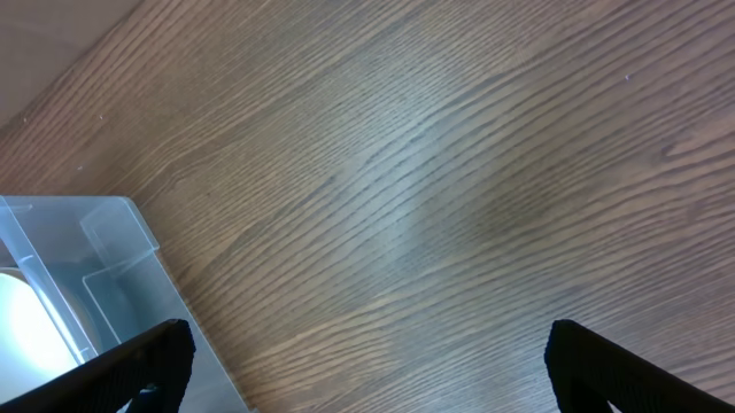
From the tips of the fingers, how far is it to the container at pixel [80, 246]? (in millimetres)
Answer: 373 millimeters
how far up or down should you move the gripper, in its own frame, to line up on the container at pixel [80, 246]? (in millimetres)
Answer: down: 111 millimeters
